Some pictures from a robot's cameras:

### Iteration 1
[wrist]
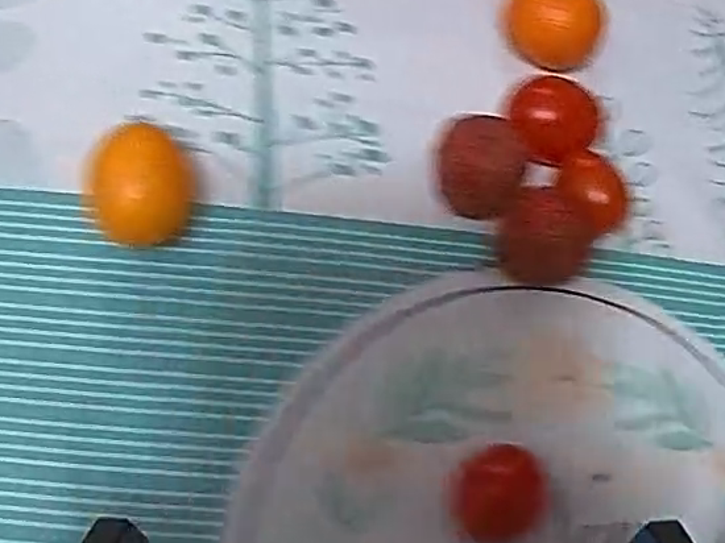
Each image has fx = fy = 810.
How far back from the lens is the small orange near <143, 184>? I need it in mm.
212 mm

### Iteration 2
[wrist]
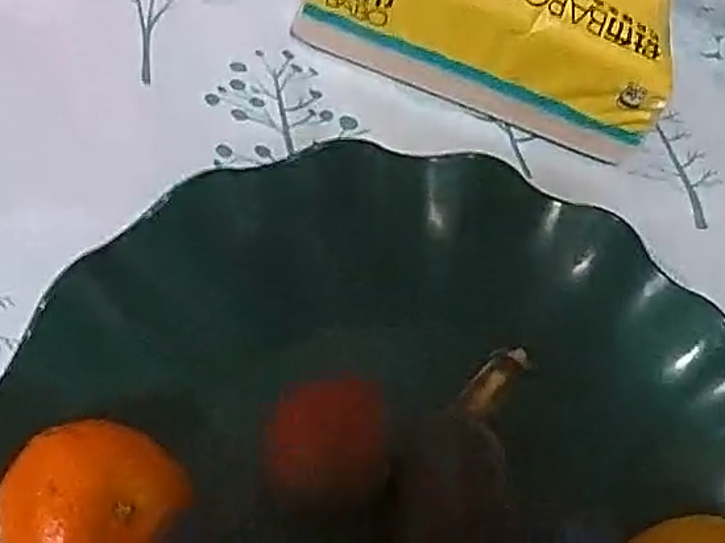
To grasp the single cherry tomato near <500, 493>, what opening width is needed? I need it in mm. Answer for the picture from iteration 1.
28 mm
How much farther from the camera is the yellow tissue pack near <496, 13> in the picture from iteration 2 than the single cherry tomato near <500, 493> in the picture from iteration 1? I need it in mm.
46 mm
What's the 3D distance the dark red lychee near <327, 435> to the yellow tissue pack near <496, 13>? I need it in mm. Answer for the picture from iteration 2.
154 mm
